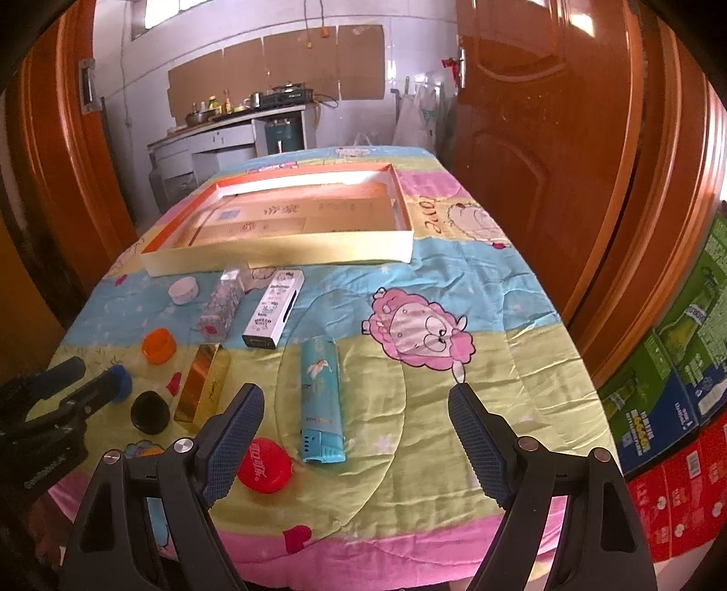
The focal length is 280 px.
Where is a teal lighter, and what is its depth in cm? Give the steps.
Pixel: (321, 400)
Endpoints: (300, 401), (339, 399)
Size in pixels = √((339 - 300)² + (401 - 399)²) = 39 px
Actual size ≈ 2.2 cm
Distance = focal length × actual size / size in pixels = 280 × 2.2 / 39 = 15.8 cm
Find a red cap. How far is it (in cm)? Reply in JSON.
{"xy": [265, 464], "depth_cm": 12.2}
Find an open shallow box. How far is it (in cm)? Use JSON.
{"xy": [282, 262], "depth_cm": 25.7}
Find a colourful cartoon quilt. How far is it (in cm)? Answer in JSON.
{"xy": [431, 424], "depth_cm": 14.7}
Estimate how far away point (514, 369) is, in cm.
16.9
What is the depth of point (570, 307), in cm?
48.3
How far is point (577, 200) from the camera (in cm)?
39.3
